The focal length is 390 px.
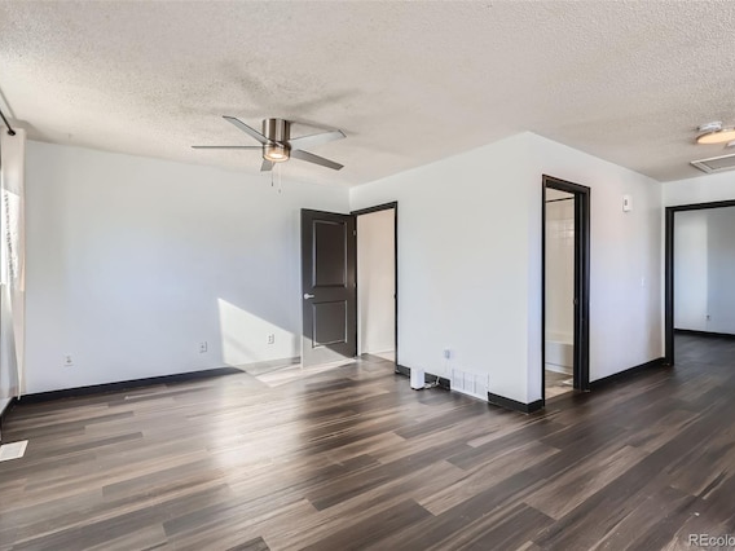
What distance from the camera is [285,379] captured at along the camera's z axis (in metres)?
4.53

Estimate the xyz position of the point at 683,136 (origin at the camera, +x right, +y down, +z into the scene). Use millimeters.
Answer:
(2849, -1255, 3588)

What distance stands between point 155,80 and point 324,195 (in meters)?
3.21

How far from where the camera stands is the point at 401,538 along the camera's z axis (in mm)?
1851

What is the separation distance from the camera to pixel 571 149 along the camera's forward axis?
392 cm

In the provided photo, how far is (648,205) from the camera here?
512 cm

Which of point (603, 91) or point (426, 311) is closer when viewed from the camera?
point (603, 91)

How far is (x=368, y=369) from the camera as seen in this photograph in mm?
5095

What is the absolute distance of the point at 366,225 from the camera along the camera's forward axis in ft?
20.0

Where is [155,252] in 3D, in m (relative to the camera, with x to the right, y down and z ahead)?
(-2.38, -0.25, 4.33)

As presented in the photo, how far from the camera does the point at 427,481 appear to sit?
92.3 inches

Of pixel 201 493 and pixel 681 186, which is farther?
pixel 681 186

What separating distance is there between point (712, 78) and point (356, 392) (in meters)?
3.73

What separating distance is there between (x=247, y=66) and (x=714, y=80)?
2949mm

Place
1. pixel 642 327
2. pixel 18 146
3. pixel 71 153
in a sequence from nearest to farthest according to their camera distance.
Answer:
pixel 18 146
pixel 71 153
pixel 642 327

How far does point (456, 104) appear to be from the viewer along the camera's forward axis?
2866 millimetres

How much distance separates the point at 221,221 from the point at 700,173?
599 cm

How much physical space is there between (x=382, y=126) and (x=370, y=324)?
344 cm

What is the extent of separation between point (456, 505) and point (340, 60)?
101 inches

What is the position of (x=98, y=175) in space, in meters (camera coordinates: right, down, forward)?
(-2.81, -1.05, 4.01)

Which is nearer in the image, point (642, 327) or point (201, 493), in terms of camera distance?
point (201, 493)

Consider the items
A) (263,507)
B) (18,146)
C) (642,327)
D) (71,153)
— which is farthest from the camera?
(642,327)

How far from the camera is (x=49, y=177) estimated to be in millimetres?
3782
